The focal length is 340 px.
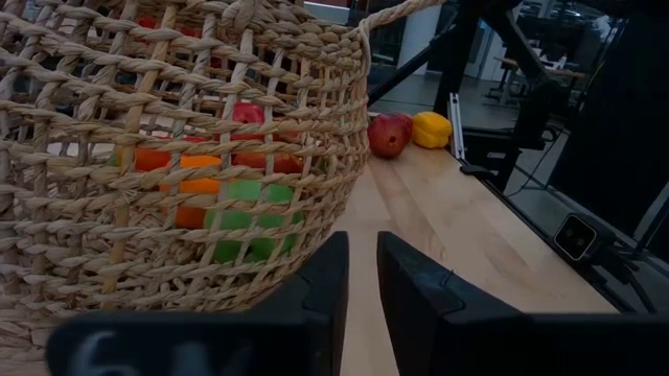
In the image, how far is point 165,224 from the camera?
0.189m

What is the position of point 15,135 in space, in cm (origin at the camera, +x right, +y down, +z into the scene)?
(-17.6, -3.1, 18.3)

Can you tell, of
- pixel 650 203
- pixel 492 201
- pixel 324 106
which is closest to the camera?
pixel 324 106

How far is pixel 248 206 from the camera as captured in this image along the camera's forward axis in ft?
0.681

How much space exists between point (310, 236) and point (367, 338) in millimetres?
93

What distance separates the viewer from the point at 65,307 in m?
0.203

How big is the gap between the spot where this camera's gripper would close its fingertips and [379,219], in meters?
0.306

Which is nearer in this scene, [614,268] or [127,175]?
[127,175]

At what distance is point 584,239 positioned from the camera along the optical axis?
38.5 cm

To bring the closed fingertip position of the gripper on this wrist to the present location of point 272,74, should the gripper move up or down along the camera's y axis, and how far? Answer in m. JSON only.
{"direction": "up", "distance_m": 0.090}

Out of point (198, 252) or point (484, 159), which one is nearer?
point (198, 252)

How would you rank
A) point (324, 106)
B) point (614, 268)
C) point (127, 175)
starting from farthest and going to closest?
point (614, 268) → point (324, 106) → point (127, 175)

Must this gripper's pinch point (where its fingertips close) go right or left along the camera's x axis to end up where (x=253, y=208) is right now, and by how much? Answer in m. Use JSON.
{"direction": "left", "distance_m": 0.062}

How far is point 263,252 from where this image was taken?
234 mm

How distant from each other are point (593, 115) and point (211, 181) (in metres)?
2.459

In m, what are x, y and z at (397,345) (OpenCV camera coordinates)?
(0.015, 0.039, 0.086)

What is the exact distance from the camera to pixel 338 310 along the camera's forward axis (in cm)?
6.4

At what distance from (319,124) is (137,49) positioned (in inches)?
4.55

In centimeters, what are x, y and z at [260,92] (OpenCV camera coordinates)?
(-4.6, -5.9, 20.1)

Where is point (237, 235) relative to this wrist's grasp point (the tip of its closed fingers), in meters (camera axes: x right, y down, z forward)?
(-0.072, 0.008, 0.102)

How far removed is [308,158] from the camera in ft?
0.762

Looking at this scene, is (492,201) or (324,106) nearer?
(324,106)

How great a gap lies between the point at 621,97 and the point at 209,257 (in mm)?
2329

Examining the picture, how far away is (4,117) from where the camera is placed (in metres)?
0.177

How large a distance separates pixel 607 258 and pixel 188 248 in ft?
1.392

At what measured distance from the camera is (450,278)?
74 millimetres

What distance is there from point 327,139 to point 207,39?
10.4 centimetres
